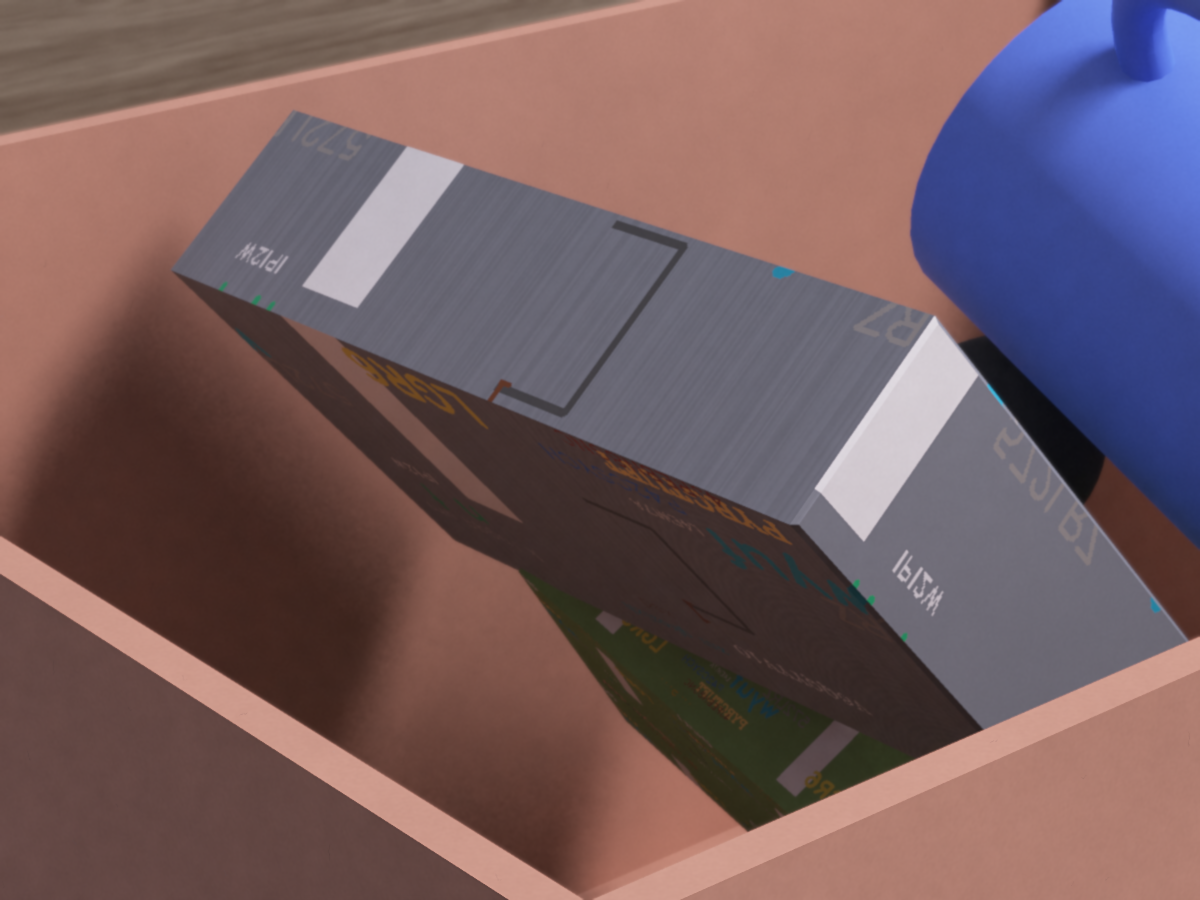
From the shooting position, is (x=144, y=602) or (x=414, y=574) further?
(x=414, y=574)

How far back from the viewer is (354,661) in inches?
26.34

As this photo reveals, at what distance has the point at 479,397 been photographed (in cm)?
50.5

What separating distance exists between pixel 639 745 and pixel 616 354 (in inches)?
10.20

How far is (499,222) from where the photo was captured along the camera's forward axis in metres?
0.53

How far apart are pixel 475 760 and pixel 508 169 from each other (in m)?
0.14

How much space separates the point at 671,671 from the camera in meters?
0.60

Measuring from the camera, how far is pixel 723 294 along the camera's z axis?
0.49m

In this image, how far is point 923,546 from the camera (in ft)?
1.54

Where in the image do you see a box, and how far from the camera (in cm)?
(679, 435), 47.3 cm

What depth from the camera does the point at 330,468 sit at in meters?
0.65

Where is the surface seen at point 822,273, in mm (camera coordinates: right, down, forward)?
(54, -43, 729)

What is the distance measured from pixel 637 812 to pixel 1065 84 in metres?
0.26

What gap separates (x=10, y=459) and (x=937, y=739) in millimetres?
198

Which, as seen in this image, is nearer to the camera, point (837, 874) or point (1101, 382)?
point (837, 874)

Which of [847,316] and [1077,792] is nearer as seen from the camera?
[1077,792]

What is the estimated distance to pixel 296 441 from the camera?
0.64m

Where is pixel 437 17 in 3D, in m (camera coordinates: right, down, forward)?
(-0.276, -0.735, 5.125)
